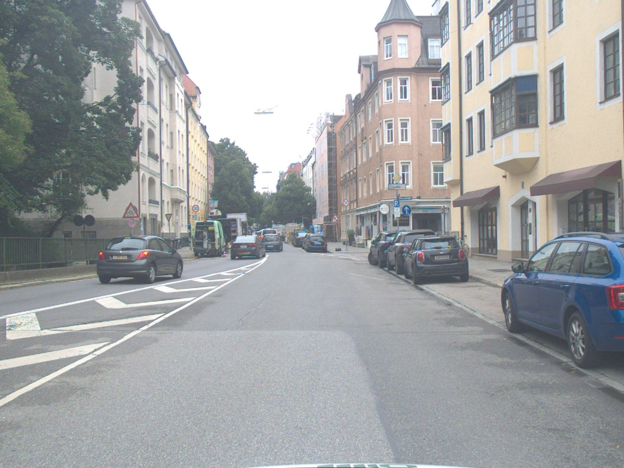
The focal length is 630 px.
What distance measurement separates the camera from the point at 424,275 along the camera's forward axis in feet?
62.7

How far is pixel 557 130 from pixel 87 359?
62.9 ft

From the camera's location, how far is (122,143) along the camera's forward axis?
1273 inches

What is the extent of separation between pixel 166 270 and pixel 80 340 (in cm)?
1354

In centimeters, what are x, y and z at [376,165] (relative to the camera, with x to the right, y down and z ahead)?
(590, -597, 5770)

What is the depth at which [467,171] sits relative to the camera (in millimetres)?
32993

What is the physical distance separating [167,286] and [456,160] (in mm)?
19791

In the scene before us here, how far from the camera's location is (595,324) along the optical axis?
6.83m

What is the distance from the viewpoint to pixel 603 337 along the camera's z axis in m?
6.59

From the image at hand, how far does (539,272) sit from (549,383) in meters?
3.01

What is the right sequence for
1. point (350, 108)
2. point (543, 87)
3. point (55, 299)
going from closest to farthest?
point (55, 299)
point (543, 87)
point (350, 108)

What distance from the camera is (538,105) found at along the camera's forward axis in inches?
930

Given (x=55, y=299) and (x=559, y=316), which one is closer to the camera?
(x=559, y=316)

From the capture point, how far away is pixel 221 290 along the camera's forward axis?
58.3 ft

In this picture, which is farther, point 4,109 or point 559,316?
point 4,109

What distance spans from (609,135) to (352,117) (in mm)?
53141

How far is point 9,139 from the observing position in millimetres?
20709

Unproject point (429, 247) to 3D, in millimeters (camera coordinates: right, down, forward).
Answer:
(3657, 384, 19560)

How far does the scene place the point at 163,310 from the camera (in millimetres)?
13162

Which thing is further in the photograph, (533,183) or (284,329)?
(533,183)

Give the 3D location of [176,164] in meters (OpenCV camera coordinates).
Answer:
(-13.39, -6.57, 62.64)

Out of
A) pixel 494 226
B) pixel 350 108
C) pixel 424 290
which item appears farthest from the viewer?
pixel 350 108

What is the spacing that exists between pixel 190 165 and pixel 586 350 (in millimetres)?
73473
